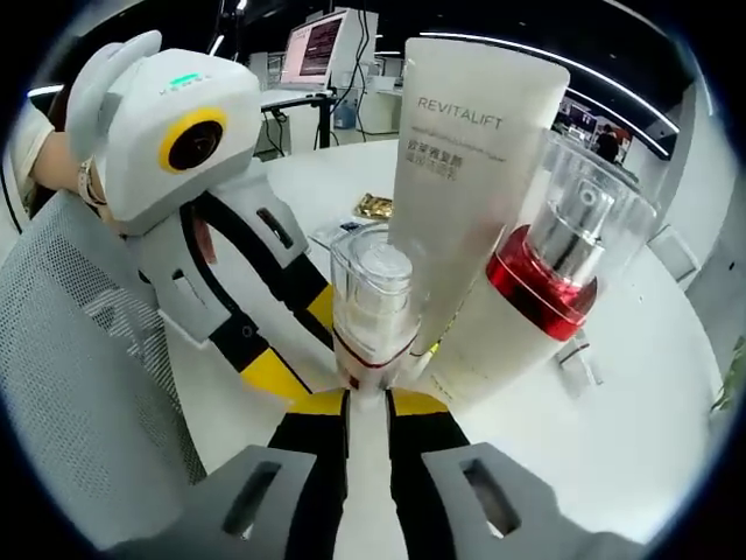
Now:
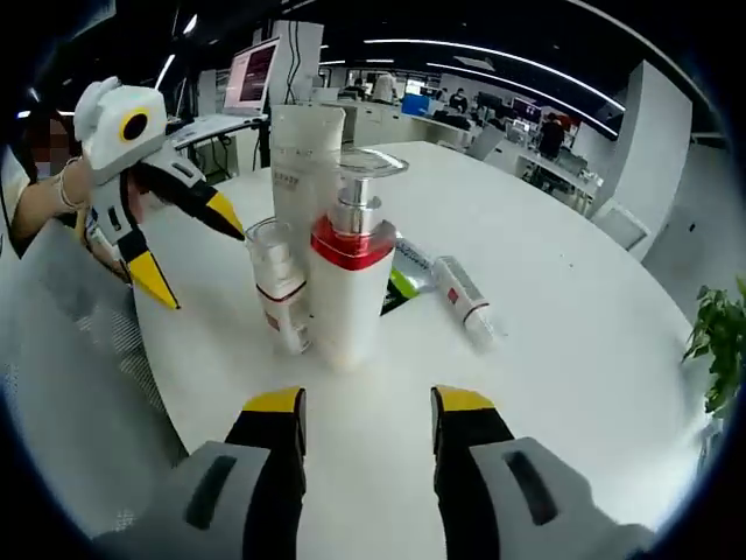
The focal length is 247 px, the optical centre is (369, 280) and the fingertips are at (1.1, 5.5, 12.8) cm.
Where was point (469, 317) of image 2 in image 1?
[570, 358]
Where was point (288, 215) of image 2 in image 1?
[426, 216]
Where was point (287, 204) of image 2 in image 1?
[429, 196]
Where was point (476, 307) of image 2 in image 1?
[579, 348]
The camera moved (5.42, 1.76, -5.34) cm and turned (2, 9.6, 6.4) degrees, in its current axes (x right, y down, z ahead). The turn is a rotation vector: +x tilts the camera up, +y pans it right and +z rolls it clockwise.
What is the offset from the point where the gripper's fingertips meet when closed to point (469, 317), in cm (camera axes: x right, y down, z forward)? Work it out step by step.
Same point in image 1: (570, 358)
Lens distortion: too large to triangulate
Depth by eye ≈ 23.7 cm
Right of the camera ≈ 10.3 cm
Down from the camera ≈ 3.8 cm
From the fingertips = (right, down, depth) − fingertips = (10.3, 3.8, 23.7) − (1.1, 5.5, 12.8) = (9.2, -1.7, 10.9) cm
Between the fingers? no
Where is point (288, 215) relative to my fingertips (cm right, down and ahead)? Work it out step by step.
Same point in image 1: (426, 216)
Lens distortion: small
Without the rotation = (426, 216) rotated by (-2, -9.6, -6.4) degrees = (377, 223)
Shift in x = 377 − 288 = 89 px
Pixels from centre = 377 − 369 = 8 px
Depth = (focal length × move right − pixels from centre × move ahead) / shift = (247 × 5.42 − 8 × (-5.34)) / 89 = (1338.74 − (-42.72)) / 89 = 1381.46 / 89 = 15.5 cm
Right of the camera ≈ -5.4 cm
Down from the camera ≈ -4.4 cm
From the fingertips = (right, down, depth) − fingertips = (-5.4, -4.4, 15.5) − (1.1, 5.5, 12.8) = (-6.5, -9.9, 2.7) cm
Between the fingers? no
